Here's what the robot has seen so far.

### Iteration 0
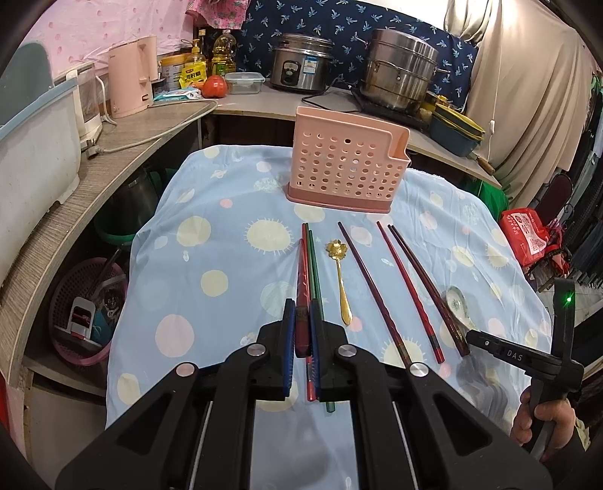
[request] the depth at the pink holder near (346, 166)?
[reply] approx. 32.3 cm
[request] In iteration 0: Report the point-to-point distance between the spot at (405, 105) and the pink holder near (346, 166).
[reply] approx. 64.5 cm

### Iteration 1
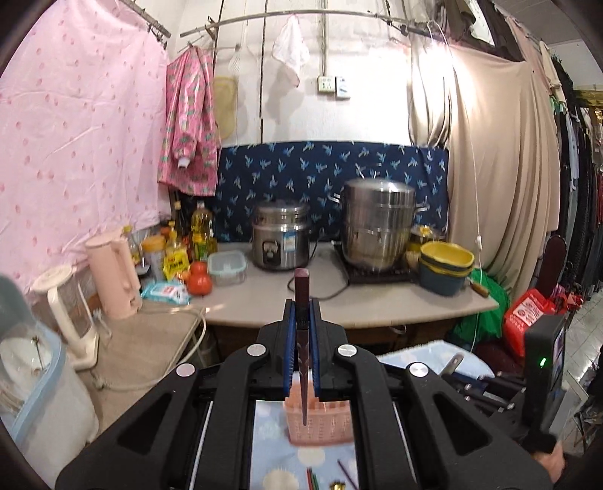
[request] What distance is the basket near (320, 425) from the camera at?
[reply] approx. 27.9 cm
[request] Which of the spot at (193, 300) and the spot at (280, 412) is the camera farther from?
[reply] the spot at (193, 300)
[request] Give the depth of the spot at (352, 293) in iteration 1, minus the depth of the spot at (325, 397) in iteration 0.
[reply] 71.9 cm
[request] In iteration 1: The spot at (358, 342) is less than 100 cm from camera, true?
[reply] yes
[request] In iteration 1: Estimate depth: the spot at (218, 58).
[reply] approx. 92.1 cm
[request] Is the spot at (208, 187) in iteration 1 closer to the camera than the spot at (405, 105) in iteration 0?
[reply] no
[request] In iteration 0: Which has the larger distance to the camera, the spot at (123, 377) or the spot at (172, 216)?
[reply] the spot at (172, 216)
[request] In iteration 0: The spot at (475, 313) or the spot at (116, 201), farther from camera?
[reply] the spot at (116, 201)
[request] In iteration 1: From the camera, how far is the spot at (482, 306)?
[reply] approx. 63.9 cm
